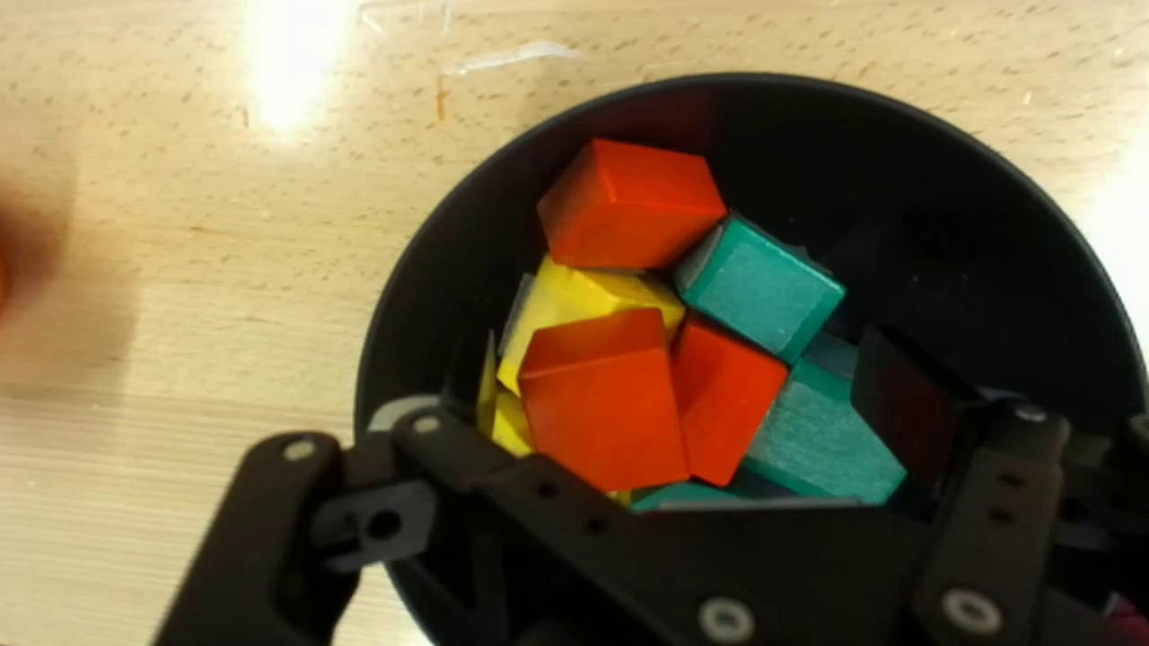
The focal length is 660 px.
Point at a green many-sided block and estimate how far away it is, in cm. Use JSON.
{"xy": [764, 292], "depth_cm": 16.1}
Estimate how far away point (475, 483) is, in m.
0.094
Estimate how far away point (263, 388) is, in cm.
25.0
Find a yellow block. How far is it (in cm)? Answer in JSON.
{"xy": [576, 294], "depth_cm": 16.2}
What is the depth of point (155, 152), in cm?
24.3
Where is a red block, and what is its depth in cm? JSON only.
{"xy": [632, 203], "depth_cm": 14.3}
